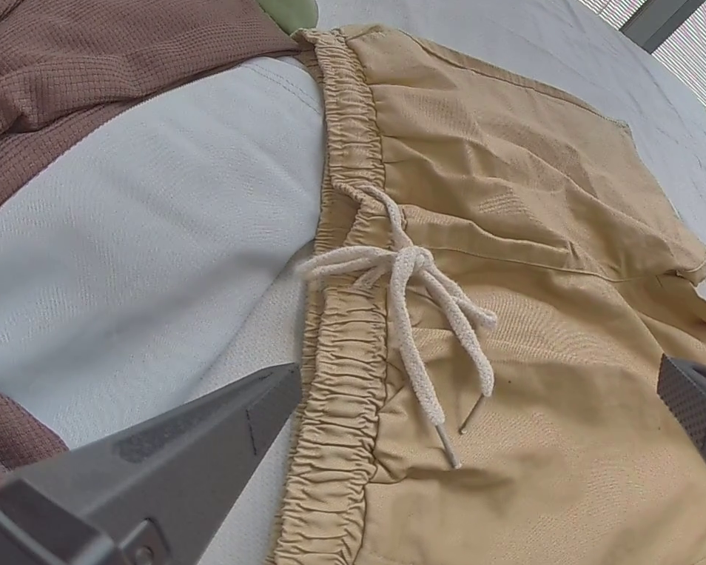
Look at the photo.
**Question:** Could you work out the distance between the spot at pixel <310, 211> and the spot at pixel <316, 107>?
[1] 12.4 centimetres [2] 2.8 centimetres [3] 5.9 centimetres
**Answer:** 3

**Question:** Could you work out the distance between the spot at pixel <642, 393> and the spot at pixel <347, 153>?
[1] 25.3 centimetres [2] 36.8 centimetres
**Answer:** 1

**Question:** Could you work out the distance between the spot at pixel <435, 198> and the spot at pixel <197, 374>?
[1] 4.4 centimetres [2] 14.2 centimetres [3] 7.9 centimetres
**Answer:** 2

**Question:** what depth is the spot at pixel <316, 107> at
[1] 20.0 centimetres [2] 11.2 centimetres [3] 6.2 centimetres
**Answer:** 1

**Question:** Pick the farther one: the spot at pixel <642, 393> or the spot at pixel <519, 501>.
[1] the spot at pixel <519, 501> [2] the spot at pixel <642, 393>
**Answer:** 2

